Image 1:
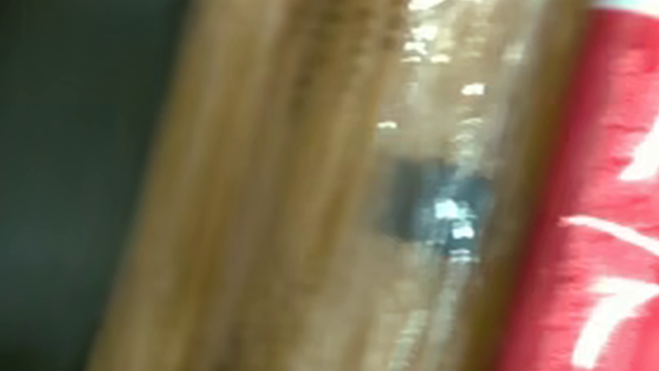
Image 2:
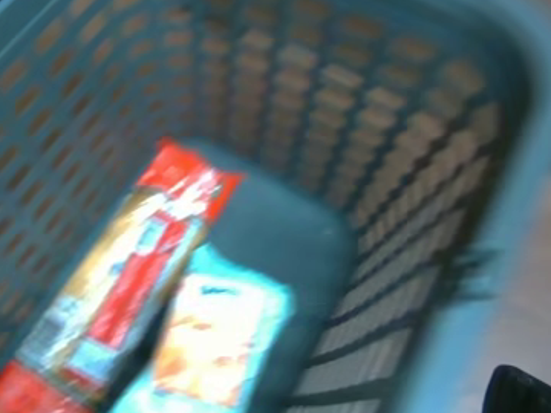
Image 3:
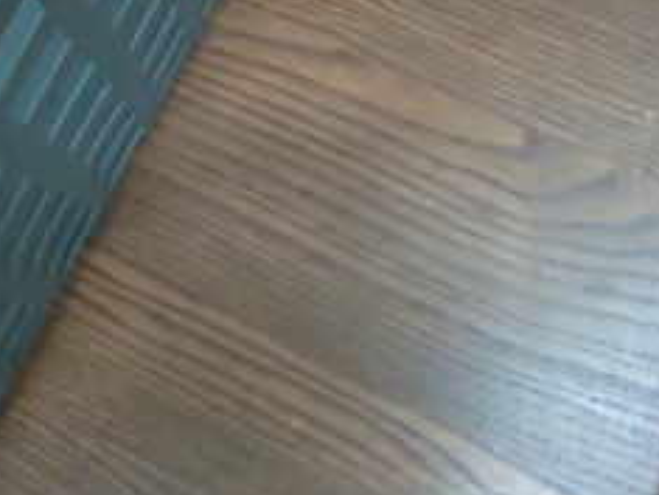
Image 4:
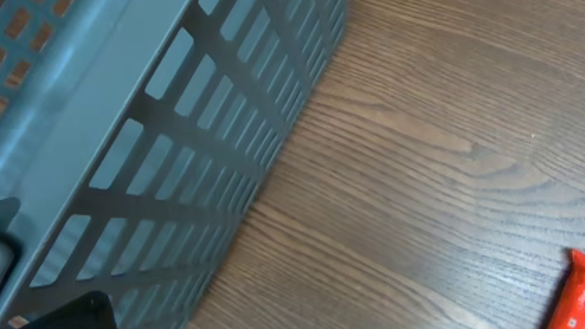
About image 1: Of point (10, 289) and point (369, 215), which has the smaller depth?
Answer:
point (369, 215)
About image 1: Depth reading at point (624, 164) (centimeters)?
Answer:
5.9 centimeters
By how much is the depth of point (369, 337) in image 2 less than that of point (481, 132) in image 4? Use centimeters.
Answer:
6.8 centimeters
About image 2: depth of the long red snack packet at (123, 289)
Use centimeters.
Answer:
40.3 centimeters
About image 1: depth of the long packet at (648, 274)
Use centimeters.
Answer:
5.9 centimeters
